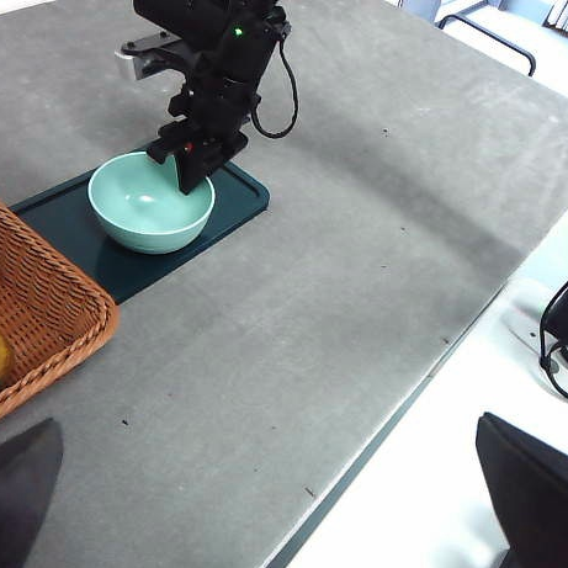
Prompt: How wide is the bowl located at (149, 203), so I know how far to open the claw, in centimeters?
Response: Around 11.9 centimeters, I'd say.

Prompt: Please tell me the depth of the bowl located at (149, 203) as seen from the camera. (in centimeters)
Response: Maybe 59.7 centimeters.

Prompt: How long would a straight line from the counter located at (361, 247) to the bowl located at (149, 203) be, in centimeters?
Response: Approximately 23.8 centimeters.

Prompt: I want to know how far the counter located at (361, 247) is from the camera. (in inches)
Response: About 24.8 inches from the camera.

